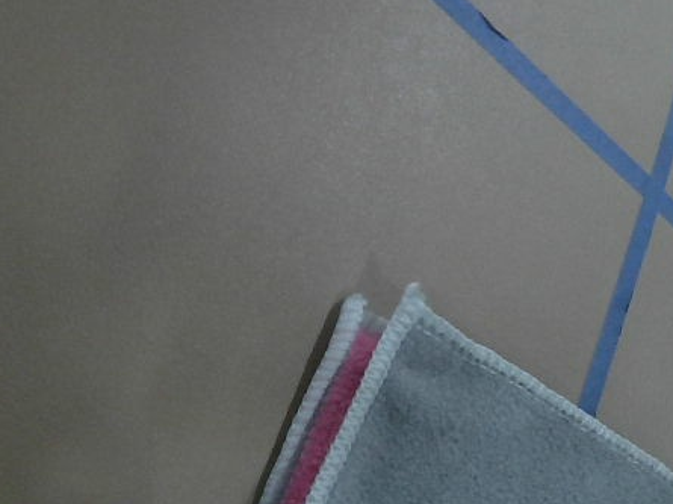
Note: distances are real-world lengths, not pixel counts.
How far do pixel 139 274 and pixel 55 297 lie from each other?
0.78 inches

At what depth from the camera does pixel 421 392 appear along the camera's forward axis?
20.4 centimetres

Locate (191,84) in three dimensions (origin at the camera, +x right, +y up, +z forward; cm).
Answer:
(-3.7, 4.3, 18.6)

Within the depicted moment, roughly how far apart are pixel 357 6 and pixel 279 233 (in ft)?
0.25

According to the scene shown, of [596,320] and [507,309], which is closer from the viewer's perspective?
[507,309]

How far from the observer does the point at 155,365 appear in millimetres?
174

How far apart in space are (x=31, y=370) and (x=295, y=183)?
0.08 meters

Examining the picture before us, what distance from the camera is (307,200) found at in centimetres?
19.8

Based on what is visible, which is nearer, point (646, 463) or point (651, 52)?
point (646, 463)

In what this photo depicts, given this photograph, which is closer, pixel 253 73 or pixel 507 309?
pixel 253 73

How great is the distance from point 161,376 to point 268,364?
0.093 feet

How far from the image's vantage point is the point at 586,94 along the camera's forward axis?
26.1cm

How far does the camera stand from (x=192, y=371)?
17.8cm

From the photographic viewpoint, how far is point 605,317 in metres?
0.25

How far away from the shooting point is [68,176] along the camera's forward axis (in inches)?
6.66

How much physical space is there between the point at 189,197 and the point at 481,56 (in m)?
0.11

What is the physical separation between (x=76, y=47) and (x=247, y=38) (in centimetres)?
4.5

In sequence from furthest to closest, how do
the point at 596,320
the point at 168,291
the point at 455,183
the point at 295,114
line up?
the point at 596,320 → the point at 455,183 → the point at 295,114 → the point at 168,291

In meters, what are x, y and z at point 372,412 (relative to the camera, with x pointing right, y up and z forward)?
(0.010, -0.045, 0.194)

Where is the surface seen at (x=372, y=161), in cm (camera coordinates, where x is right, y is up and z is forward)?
(1.1, 2.7, 21.0)

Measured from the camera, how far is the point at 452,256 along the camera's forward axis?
221 mm

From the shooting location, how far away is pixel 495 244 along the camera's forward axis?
231mm

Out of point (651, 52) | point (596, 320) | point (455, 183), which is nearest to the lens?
point (455, 183)
